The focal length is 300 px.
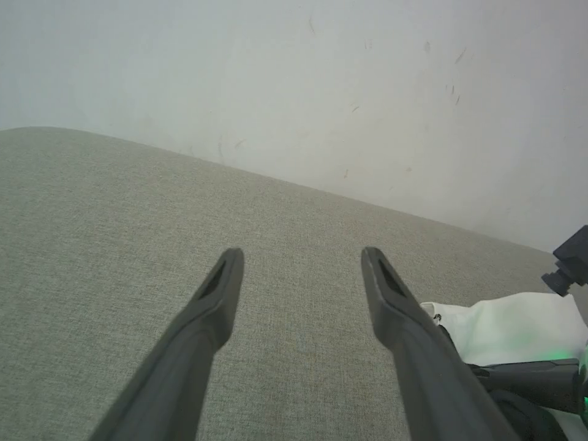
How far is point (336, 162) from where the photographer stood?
2.036ft

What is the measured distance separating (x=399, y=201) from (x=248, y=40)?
17.26 inches

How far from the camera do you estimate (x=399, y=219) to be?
0.456m

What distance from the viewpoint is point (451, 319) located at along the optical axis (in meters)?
0.245

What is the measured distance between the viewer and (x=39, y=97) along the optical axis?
578 millimetres

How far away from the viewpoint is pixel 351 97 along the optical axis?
0.548m

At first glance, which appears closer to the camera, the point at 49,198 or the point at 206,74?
the point at 49,198

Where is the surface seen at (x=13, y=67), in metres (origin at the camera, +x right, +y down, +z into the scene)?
(-0.512, -0.279, 0.550)

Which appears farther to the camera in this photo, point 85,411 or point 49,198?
point 49,198

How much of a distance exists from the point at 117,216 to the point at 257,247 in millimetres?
135

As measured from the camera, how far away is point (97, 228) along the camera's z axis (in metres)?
0.279

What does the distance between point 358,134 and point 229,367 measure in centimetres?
49.4

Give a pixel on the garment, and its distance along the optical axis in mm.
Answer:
(511, 324), 238 mm

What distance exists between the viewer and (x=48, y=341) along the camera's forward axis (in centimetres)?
19.7

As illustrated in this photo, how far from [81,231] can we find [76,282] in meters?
0.059

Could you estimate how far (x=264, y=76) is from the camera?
537mm

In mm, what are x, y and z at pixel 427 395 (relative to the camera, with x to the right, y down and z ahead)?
(26, 34, 58)

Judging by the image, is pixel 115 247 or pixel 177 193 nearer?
pixel 115 247
